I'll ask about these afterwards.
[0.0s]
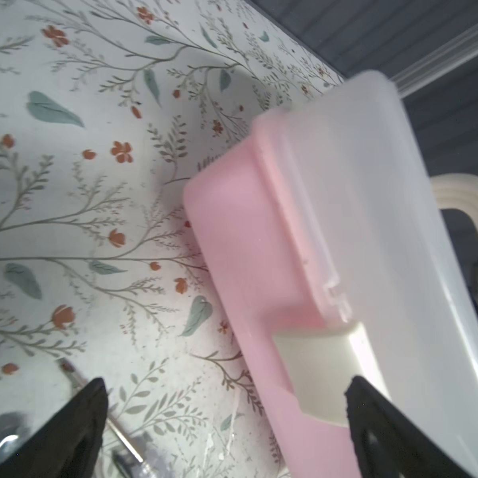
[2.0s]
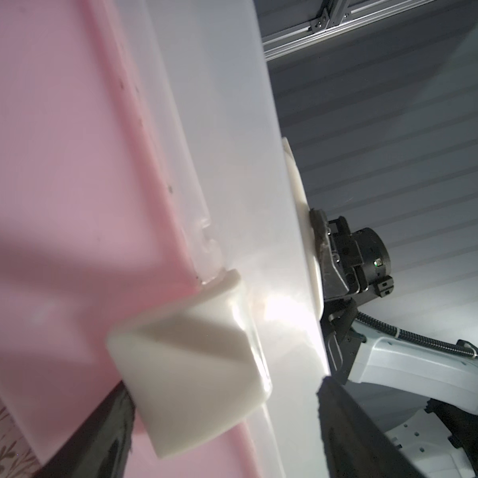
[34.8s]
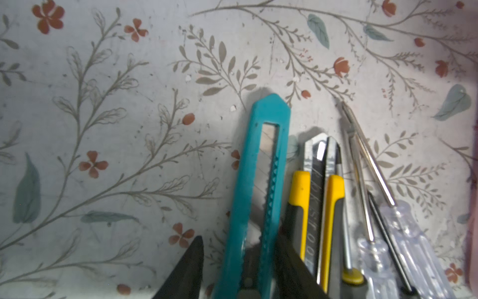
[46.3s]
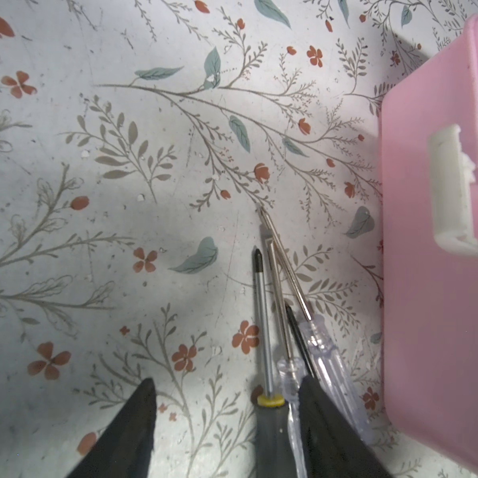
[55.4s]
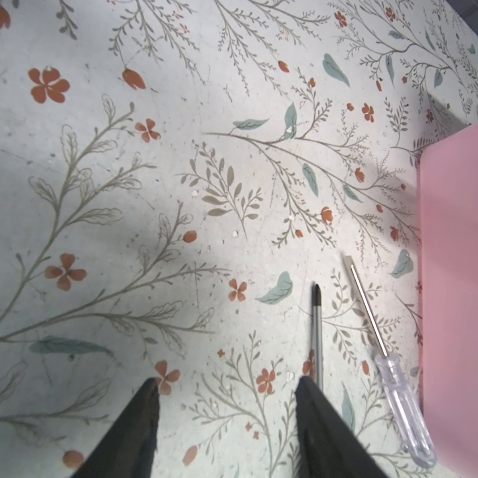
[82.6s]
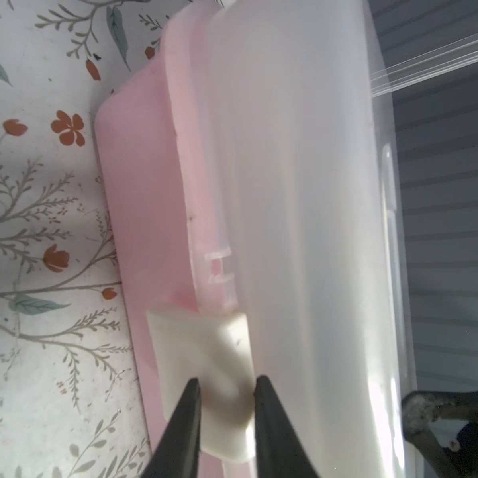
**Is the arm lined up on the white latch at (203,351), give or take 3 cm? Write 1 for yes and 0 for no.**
1

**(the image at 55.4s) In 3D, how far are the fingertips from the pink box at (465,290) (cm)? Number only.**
20.3

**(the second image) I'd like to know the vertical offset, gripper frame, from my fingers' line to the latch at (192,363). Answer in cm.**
1.5 up

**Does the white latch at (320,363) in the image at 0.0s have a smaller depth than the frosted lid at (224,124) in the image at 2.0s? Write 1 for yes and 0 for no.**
0

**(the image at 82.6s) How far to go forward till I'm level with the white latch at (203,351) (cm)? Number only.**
0.7

